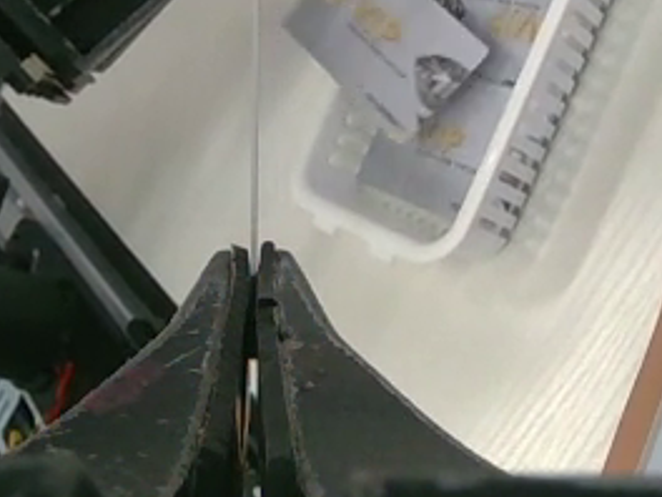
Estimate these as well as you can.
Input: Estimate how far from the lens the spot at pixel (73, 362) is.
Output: approximately 55.4 cm
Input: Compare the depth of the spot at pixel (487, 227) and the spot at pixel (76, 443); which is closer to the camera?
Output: the spot at pixel (76, 443)
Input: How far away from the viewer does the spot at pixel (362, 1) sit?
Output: approximately 42.7 cm
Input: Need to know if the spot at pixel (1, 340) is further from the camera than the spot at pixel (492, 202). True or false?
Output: true
